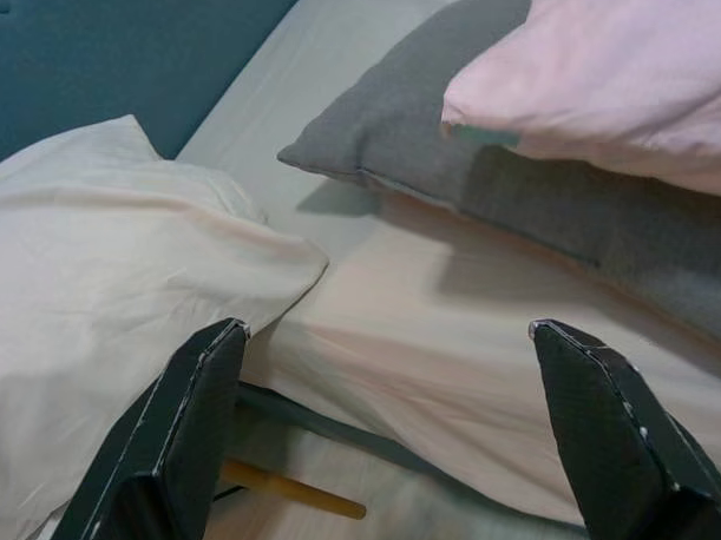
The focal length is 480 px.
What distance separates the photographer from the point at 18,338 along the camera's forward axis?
1.085ft

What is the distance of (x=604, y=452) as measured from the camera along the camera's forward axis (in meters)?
0.082

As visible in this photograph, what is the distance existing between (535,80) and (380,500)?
734mm

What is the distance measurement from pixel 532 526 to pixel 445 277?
1.521 feet

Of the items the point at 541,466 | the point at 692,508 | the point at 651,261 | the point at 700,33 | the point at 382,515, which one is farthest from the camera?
the point at 382,515

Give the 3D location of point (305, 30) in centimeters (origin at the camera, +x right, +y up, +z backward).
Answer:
(-10.2, 44.1, -88.8)

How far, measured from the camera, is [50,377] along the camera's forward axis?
32.2 centimetres

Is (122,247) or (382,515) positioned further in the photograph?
(382,515)

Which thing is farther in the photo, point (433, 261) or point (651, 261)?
point (433, 261)

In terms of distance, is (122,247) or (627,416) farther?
(122,247)

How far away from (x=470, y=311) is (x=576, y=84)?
0.671 ft

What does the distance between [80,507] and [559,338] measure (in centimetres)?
9.2

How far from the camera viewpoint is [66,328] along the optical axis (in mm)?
336

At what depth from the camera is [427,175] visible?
0.352 m

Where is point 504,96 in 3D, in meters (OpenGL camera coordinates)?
(0.068, 0.083, -0.229)

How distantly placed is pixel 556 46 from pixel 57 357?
13.99 inches

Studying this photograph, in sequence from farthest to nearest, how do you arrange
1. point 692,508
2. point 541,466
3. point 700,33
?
point 541,466 > point 700,33 > point 692,508

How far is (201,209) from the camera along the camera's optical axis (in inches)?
15.71

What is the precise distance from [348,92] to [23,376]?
32.8 cm

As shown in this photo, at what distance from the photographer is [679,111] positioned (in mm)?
196

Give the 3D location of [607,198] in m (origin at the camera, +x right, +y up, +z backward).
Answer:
(0.150, 0.043, -0.293)

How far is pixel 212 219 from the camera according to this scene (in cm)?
40.0

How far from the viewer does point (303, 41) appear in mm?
865
